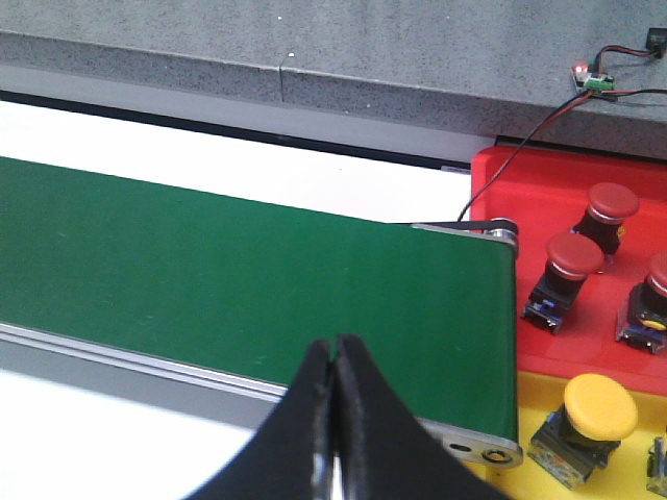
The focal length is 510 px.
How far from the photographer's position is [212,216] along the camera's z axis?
39.4cm

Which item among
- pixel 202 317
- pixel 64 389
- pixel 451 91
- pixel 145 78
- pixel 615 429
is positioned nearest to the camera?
pixel 615 429

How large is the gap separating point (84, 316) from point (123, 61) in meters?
0.321

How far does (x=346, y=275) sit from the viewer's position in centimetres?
35.6

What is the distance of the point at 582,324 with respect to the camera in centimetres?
40.7

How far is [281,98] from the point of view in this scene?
52.2 cm

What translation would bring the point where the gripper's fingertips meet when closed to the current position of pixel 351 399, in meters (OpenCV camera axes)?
(0.001, -0.005, -0.031)

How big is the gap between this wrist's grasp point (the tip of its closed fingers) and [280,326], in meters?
0.214

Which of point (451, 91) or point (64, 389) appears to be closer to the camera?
point (64, 389)

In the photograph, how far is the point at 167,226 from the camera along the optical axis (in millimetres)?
386

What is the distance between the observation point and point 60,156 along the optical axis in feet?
1.848

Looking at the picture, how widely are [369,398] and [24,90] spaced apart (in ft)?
2.248

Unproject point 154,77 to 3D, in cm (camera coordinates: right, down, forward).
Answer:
(-18.5, -16.9, 54.5)

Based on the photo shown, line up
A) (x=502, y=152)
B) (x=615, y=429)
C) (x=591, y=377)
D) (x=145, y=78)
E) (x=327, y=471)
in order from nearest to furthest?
(x=327, y=471), (x=615, y=429), (x=591, y=377), (x=502, y=152), (x=145, y=78)

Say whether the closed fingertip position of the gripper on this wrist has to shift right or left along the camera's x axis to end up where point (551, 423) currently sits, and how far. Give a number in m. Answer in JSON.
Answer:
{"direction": "right", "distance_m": 0.131}

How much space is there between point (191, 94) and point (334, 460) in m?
0.534

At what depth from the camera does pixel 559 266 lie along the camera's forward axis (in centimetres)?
35.8

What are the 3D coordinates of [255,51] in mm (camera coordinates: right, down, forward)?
(-76, -189, 524)

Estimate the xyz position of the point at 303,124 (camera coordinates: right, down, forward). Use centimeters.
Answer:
(-2.9, -12.5, 56.5)

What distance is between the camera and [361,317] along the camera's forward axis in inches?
13.08

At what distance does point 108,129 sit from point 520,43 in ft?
1.530

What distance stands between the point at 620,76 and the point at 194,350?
461 millimetres

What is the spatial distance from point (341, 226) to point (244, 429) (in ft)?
0.521

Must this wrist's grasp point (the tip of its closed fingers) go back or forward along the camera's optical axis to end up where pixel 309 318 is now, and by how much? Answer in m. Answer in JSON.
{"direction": "forward", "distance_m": 0.214}

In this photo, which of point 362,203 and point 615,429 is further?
point 362,203

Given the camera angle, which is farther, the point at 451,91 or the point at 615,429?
the point at 451,91

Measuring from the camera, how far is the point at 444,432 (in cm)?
28.1
